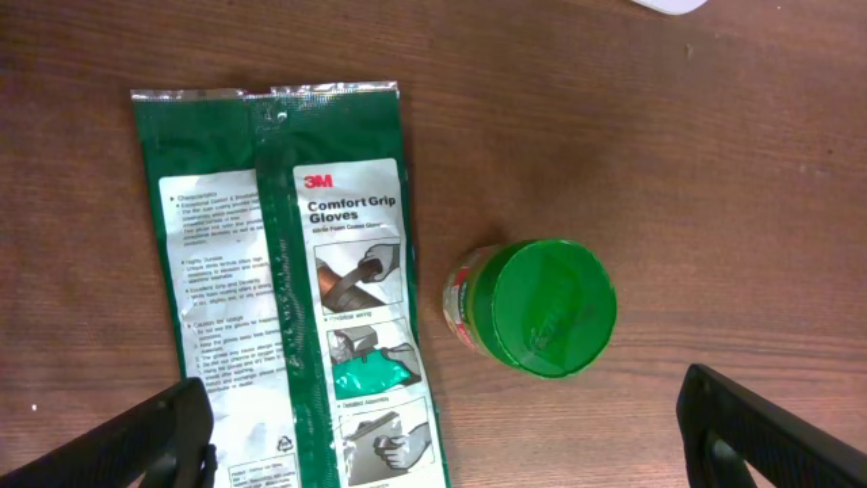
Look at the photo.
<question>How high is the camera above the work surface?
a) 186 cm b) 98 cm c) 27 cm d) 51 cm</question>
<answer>c</answer>
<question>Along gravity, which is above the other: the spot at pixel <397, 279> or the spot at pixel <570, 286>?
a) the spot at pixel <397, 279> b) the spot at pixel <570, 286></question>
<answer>b</answer>
